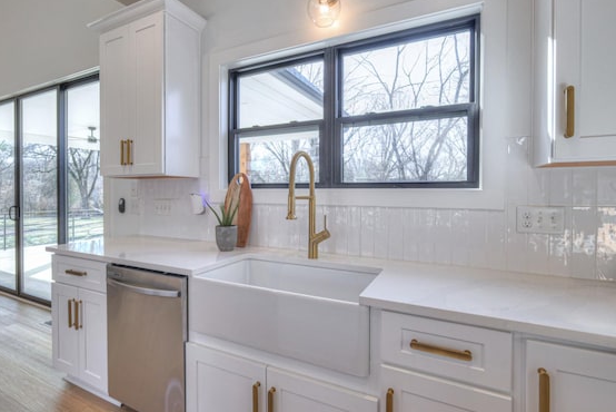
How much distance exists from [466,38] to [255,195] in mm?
1415

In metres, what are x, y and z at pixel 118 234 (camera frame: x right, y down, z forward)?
(-1.56, 0.23, 2.65)

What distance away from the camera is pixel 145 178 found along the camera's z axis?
96.6 inches

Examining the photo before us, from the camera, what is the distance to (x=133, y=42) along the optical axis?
2.05 metres

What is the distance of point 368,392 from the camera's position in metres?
1.13

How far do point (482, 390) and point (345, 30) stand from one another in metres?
1.69

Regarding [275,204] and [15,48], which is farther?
[15,48]

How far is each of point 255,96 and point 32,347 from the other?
2505 mm

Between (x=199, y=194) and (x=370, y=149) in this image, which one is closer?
(x=370, y=149)

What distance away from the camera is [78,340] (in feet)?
6.07

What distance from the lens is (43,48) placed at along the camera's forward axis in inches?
117

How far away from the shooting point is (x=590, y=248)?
1.34 meters

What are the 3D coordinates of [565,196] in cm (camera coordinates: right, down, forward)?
(104, -4, 137)

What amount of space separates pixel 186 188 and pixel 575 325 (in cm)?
217

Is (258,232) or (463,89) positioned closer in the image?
(463,89)

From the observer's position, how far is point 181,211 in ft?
7.72

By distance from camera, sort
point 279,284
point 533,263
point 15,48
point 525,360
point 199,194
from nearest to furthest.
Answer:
1. point 525,360
2. point 533,263
3. point 279,284
4. point 199,194
5. point 15,48

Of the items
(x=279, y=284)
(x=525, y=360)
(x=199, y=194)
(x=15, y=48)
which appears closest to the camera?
(x=525, y=360)

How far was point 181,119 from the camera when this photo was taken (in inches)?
82.5

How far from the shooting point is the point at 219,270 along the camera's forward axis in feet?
5.28

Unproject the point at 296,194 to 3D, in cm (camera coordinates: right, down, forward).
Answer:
(-7, -7, 200)

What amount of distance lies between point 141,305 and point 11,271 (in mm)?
3280

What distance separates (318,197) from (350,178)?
0.69ft
